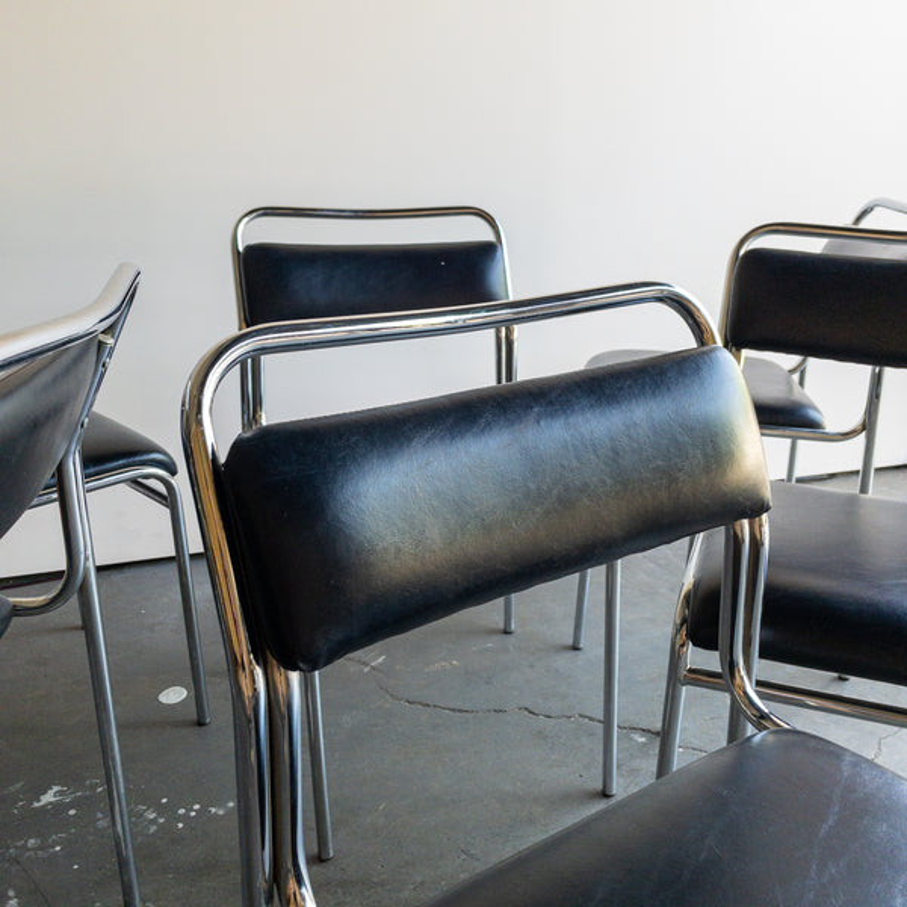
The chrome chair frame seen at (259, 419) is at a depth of 2.1m.
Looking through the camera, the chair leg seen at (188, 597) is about 2.1m away.
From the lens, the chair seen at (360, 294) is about 2.2m away.
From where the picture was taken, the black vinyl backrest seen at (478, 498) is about 1.4m away.
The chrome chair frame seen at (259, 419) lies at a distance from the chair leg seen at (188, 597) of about 0.3m.
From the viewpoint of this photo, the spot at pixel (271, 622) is 1.3m away.
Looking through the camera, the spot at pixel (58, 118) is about 2.5m away.
